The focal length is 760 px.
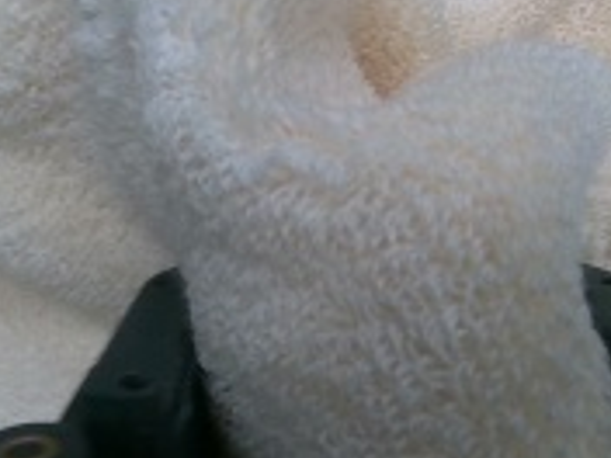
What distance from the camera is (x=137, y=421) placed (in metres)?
0.070

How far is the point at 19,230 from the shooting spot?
100mm

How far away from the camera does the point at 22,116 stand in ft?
0.313

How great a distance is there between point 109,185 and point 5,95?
0.054 ft

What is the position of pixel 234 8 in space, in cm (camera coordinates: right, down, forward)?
(-0.8, -2.5, 8.8)

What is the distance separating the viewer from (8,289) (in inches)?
4.27

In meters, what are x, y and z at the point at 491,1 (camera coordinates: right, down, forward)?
(0.033, -0.040, 0.136)

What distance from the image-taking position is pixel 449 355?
75mm

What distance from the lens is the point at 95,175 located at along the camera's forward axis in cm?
9.7

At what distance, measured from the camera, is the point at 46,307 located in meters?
0.107

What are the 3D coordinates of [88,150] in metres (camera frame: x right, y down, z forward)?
(-0.028, -0.010, 0.096)

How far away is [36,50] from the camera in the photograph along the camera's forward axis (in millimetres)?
92

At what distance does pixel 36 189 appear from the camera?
9.9 centimetres

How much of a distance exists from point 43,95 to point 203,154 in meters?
0.025
